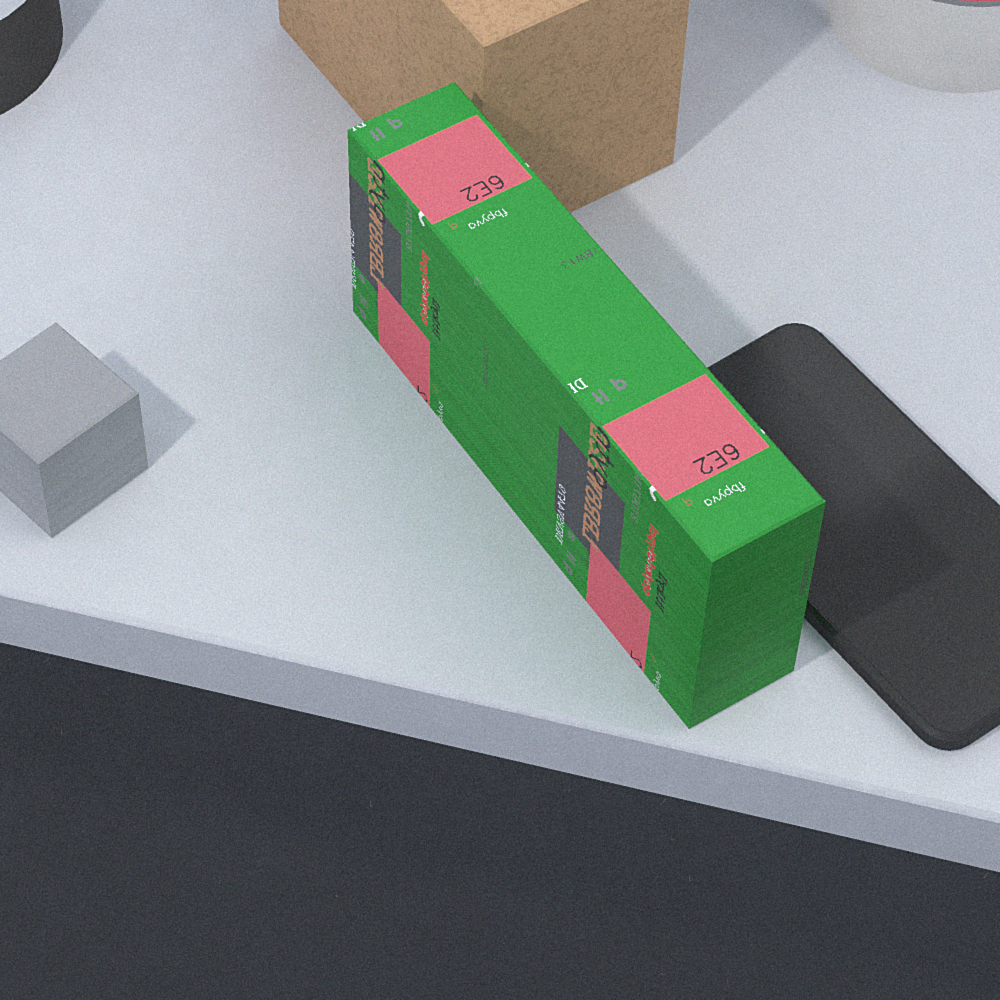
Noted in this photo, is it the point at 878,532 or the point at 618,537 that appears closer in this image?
the point at 618,537

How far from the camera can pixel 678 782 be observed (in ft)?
2.729

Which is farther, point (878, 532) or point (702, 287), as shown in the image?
point (702, 287)

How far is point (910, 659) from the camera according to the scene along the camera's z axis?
2.709 ft

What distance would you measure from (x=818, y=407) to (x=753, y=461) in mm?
114

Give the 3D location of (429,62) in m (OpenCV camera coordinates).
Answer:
(-0.022, -0.136, 0.890)

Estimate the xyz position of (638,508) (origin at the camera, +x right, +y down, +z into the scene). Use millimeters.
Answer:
(38, 2, 780)

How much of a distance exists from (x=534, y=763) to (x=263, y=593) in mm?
94

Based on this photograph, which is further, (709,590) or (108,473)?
(108,473)

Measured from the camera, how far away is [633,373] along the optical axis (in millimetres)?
789

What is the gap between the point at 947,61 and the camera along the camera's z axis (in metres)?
0.963

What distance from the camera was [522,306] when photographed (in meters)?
0.803

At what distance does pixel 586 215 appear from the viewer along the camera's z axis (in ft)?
3.075

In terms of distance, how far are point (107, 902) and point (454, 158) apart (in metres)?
0.781

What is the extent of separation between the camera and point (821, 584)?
0.841 m

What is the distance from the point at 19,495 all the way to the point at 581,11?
0.223 meters

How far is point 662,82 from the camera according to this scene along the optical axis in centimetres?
91.5
